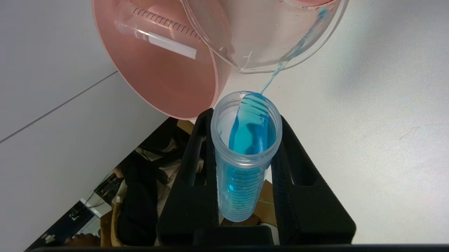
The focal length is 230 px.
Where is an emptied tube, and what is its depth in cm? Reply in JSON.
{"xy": [170, 35], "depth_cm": 22.4}
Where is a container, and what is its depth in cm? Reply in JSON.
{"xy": [240, 167], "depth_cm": 10.1}
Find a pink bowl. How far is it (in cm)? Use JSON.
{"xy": [178, 82], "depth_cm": 28.1}
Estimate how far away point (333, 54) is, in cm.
19.8
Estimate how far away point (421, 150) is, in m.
0.209
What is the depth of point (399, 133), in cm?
21.0
